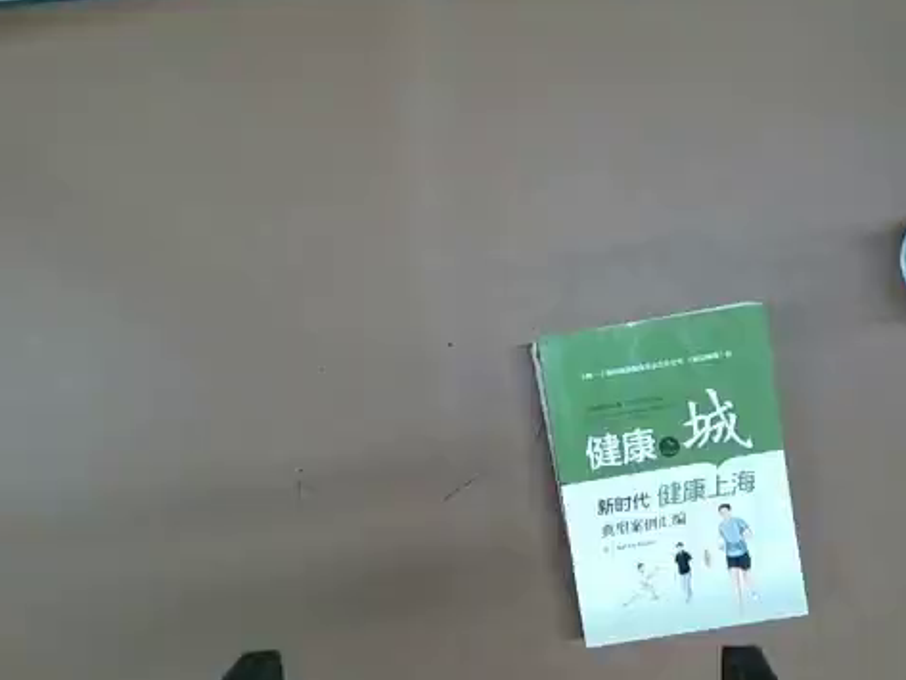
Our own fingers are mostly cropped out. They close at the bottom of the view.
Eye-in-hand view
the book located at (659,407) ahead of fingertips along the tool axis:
40.5 cm.
